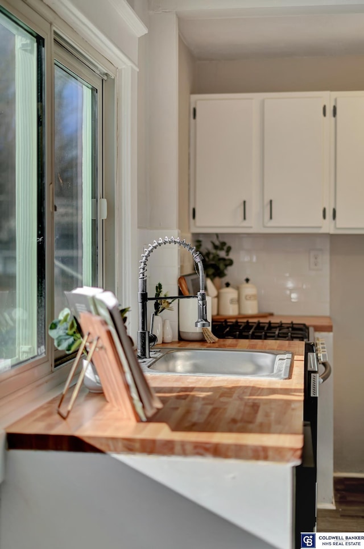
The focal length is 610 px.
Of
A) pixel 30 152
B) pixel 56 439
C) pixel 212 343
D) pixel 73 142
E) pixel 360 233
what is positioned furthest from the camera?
pixel 360 233

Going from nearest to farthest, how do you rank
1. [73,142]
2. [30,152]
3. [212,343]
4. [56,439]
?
[56,439], [30,152], [73,142], [212,343]

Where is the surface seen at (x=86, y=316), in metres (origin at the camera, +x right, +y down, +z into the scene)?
(-0.25, 0.11, 1.60)

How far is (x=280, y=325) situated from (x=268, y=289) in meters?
0.63

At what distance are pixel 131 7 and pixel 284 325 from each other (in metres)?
1.83

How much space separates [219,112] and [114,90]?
115cm

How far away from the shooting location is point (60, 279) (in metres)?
2.16

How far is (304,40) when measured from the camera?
3600 millimetres

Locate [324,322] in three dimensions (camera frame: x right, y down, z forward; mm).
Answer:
(851, 287, 3658)

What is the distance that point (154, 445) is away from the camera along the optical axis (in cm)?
146

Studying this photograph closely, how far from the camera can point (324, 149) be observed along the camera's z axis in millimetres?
3602

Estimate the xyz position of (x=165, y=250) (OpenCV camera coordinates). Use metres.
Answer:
(-0.09, -0.12, 3.11)

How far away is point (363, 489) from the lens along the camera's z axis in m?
3.68

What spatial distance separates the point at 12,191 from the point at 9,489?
82 cm

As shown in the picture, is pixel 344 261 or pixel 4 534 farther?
pixel 344 261

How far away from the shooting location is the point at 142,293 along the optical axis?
7.58 ft

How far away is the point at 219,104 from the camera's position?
3656mm

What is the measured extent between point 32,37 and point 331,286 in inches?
105

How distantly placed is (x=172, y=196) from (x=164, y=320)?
25.0 inches

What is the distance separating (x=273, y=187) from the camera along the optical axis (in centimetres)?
364

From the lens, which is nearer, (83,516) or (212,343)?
(83,516)

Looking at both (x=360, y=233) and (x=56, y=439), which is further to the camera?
(x=360, y=233)

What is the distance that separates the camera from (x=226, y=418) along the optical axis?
163 centimetres
